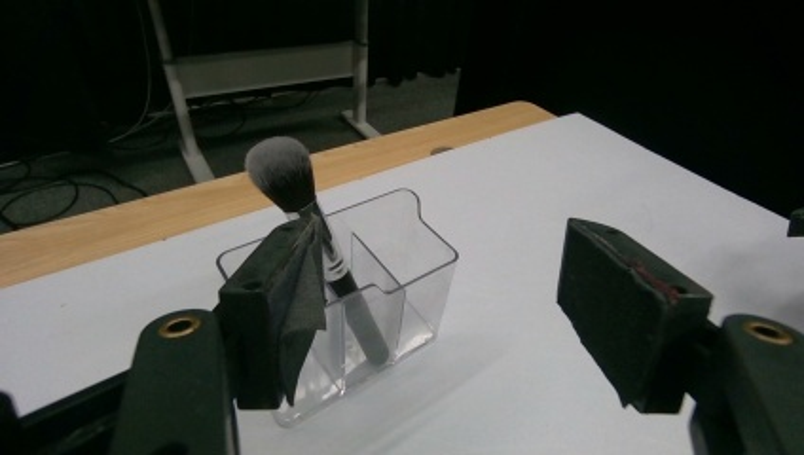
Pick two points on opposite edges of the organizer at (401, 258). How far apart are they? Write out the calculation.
True size ≈ 13.6 cm
Opposite edges: (351, 389), (405, 190)
Apparent size = √((405 - 351)² + (389 - 190)²) = 206 px
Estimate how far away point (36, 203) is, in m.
1.395
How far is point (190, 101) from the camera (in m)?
1.871
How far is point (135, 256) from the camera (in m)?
0.343
